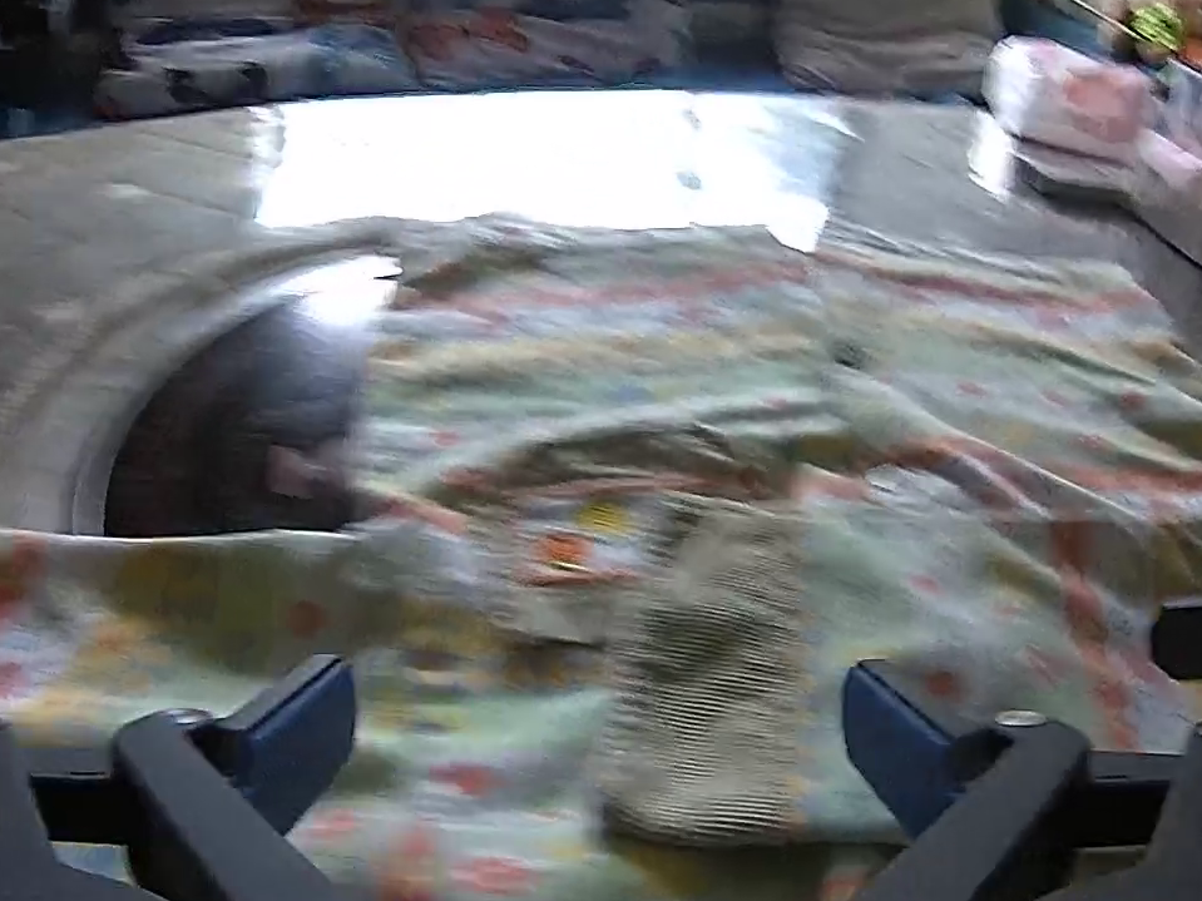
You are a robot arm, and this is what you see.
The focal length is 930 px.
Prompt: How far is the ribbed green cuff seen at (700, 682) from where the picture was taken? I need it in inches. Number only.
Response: 7.7

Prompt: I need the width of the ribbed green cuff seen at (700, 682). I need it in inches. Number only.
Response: 1.7

